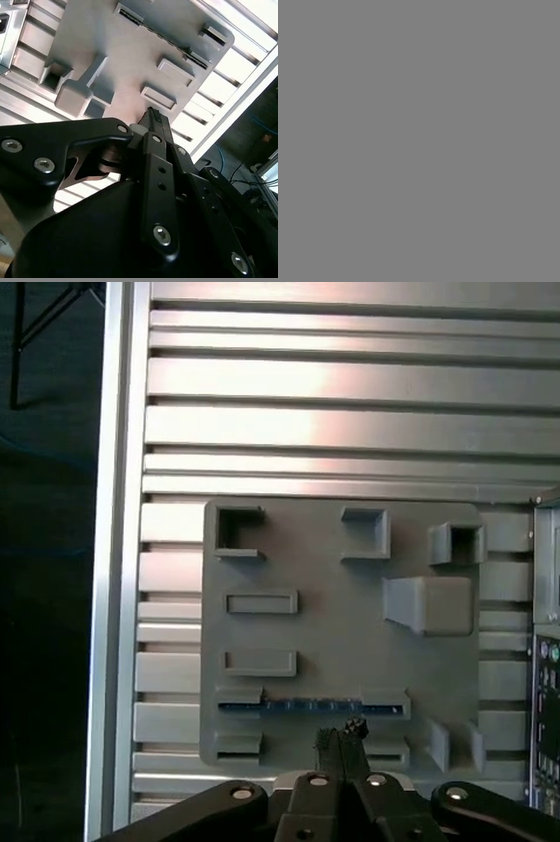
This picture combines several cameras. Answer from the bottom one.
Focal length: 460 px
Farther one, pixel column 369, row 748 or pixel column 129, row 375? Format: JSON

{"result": "pixel column 129, row 375"}

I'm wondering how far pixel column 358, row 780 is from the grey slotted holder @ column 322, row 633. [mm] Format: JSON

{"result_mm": 241}

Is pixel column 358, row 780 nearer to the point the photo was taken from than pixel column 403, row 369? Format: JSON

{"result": true}

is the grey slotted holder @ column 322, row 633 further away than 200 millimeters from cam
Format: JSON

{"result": true}

